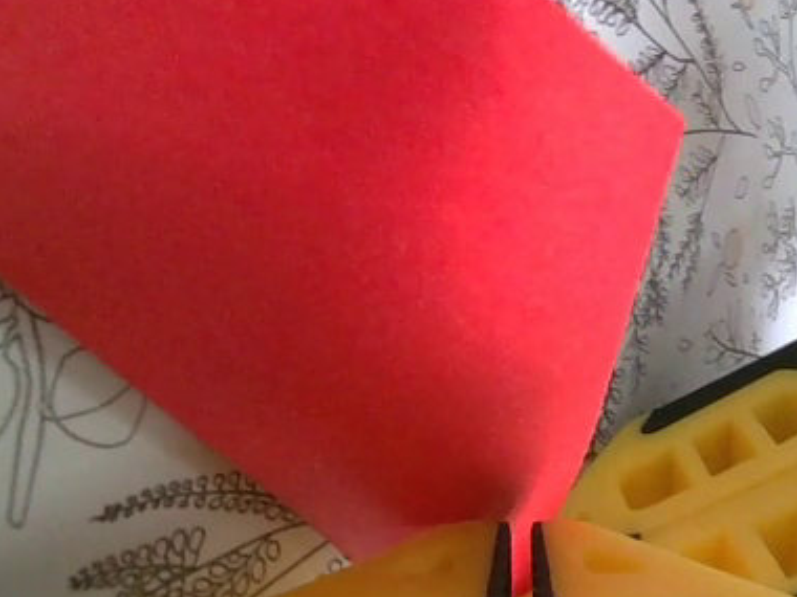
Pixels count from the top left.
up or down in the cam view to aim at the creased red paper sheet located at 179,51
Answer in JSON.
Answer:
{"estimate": "up"}
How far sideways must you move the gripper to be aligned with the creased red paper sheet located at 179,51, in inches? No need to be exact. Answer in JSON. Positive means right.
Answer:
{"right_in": -1}
